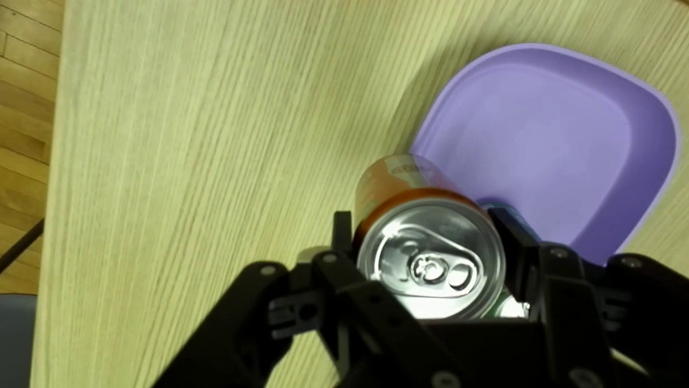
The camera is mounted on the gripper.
How far does the camera sit from the spot at (163, 150)? Use mm. Answer: roughly 294 mm
How far does the camera sit from the spot at (468, 179)? Use mm. Answer: roughly 306 mm
How far does the camera sit from the spot at (611, 126)? Use mm. Answer: roughly 291 mm
How far does the camera sit from the spot at (123, 254)? Use mm. Answer: roughly 328 mm
How far does the camera sit from the spot at (70, 286)? Use mm. Answer: roughly 339 mm
How far does the camera sit from the spot at (316, 32)? Use mm. Answer: roughly 264 mm
